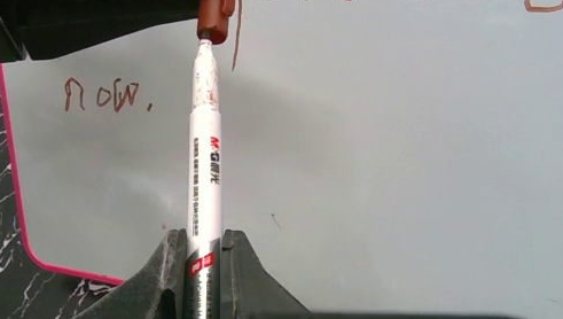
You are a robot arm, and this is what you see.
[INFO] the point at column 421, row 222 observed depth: 28.6 centimeters
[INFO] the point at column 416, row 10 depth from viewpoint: 26.5 centimeters
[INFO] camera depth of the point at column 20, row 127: 38.2 centimeters
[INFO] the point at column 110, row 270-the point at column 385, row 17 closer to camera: the point at column 385, row 17
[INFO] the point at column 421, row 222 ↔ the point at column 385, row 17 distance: 11.3 centimeters
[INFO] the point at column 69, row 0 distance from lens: 17.4 centimeters
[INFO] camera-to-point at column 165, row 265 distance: 10.7 centimeters
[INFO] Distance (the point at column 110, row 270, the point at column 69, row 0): 25.7 centimeters
